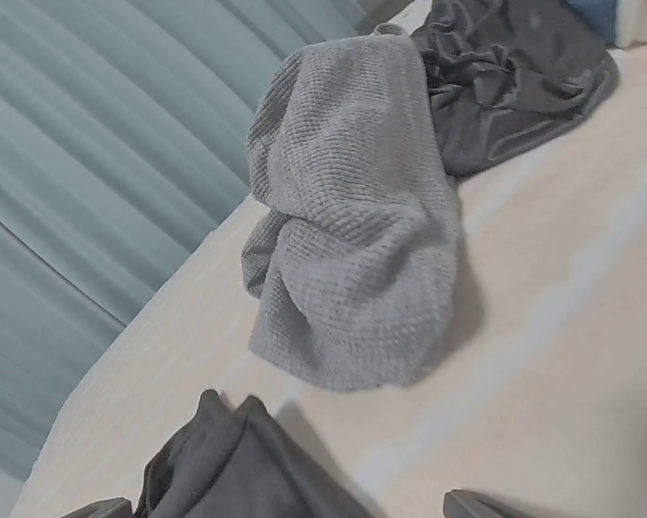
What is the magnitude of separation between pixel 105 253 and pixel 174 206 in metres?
0.35

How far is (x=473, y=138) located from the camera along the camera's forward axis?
21.3cm

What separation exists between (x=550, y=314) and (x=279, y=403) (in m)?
0.14

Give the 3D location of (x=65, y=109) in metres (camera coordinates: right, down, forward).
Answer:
(-0.924, -0.606, 1.043)

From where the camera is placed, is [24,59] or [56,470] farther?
[24,59]

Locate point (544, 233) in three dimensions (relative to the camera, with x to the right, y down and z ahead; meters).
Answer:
(0.100, -0.015, 0.145)

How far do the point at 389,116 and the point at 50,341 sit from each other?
171.6cm

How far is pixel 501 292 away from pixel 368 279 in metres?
0.06

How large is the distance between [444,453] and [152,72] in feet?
4.61

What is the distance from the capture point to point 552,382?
0.311 ft

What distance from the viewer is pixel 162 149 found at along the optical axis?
46.63 inches

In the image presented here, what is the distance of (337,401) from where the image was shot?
0.492ft

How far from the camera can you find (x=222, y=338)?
1.008ft

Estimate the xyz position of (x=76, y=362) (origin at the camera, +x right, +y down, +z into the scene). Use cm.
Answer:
(-116.0, 44.4, 130.2)

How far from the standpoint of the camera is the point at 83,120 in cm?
107.2

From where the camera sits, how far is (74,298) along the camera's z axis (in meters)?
1.23

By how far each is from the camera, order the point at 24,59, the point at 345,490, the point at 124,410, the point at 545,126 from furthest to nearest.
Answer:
the point at 24,59 > the point at 124,410 > the point at 545,126 > the point at 345,490

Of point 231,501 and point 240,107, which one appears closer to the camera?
point 231,501

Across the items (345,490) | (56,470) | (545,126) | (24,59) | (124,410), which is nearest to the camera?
(345,490)

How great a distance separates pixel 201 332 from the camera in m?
0.37

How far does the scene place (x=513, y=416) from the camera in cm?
9.5

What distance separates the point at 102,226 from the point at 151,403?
3.770 feet

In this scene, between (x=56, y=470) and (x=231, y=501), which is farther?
(x=56, y=470)
